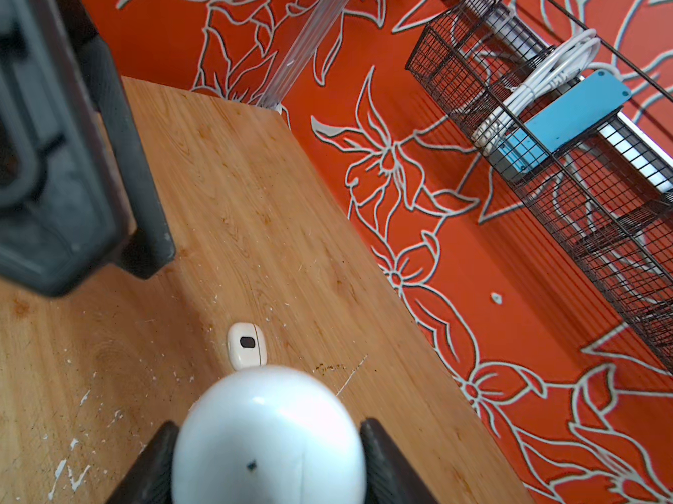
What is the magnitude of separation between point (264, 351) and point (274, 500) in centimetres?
31.2

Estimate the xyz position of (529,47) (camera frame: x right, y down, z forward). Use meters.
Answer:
(0.278, -0.287, 0.566)

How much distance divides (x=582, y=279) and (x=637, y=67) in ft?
0.899

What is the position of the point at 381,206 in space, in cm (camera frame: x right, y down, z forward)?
(8.5, -9.1, 74.7)

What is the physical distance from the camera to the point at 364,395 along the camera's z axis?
1.596 feet

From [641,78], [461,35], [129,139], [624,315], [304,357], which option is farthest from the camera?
[461,35]

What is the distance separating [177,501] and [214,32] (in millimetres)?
725

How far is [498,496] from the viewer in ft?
1.898

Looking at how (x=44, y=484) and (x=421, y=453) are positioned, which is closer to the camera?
(x=44, y=484)

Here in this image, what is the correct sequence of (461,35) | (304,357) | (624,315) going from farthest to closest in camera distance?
(461,35)
(624,315)
(304,357)

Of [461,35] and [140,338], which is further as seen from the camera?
[461,35]

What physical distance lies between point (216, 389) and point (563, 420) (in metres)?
0.714

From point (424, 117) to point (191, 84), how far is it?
0.475 metres

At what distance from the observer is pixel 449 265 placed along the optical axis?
0.695 m

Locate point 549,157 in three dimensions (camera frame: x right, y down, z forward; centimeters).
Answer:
(24.2, -10.5, 45.4)

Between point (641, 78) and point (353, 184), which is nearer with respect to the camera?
point (641, 78)

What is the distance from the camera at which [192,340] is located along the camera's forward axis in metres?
0.341

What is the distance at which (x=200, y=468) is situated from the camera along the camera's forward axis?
75mm

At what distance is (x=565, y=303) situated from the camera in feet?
2.026

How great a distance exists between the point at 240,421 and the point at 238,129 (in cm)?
64.8

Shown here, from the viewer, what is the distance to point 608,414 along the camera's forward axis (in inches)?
24.08

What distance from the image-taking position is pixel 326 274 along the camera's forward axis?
0.581 m

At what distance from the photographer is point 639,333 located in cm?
48.1
